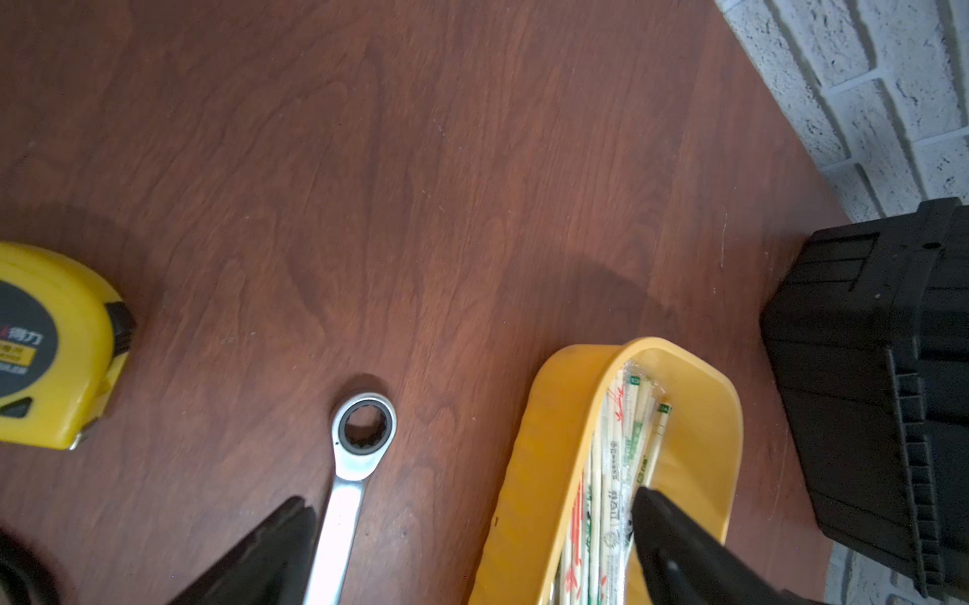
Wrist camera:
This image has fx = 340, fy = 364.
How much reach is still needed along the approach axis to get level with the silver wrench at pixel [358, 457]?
Looks like 5.4 centimeters.
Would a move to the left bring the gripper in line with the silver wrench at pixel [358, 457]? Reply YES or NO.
YES
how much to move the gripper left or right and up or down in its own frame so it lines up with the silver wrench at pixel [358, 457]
You'd move 5.8 centimeters to the left and 4.7 centimeters down.
